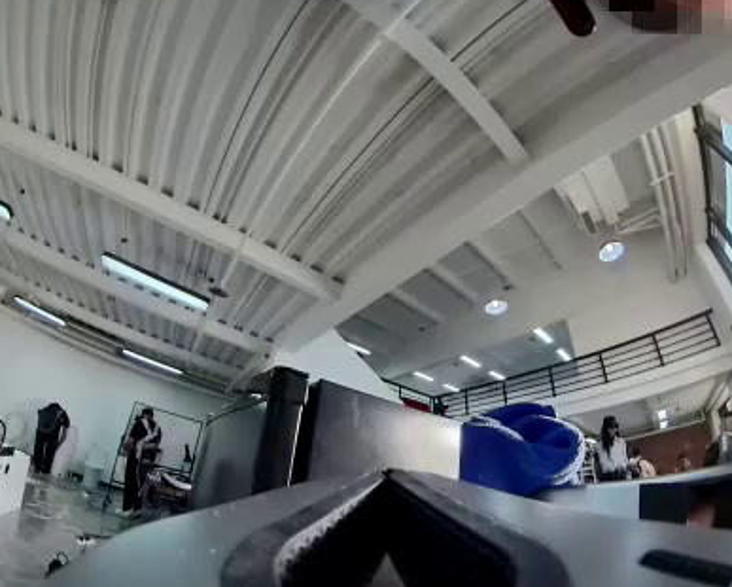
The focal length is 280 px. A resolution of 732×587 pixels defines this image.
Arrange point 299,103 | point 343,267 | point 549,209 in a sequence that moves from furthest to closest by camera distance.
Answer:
point 549,209, point 343,267, point 299,103

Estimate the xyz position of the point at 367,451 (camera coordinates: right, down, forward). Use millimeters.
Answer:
(0, 144, 237)

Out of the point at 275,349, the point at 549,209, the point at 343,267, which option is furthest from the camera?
the point at 275,349

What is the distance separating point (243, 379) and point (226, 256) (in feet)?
9.34

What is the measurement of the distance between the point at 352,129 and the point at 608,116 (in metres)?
1.45

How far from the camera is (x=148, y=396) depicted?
384.9 centimetres

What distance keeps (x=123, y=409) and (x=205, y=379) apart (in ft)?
4.68

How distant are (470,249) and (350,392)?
3.90m

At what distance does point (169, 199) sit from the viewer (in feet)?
6.94

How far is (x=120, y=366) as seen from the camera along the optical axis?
3.75 metres

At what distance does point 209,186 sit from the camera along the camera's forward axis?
6.759 feet

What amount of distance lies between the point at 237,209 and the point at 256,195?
9.28 inches

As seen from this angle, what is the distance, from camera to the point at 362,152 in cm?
179.7

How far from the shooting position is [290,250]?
259.5 centimetres

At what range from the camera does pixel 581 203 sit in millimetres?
3005

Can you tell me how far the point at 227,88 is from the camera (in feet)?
4.85

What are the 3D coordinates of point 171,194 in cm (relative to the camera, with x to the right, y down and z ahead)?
(-160.4, -85.4, 212.2)

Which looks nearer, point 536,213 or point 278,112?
point 278,112

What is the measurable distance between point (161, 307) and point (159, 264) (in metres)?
0.89

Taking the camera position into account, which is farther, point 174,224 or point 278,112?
point 174,224

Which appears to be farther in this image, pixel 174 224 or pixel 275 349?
pixel 275 349

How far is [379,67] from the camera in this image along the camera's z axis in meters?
1.38

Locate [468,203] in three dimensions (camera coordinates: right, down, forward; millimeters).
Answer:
(659, -602, 1798)
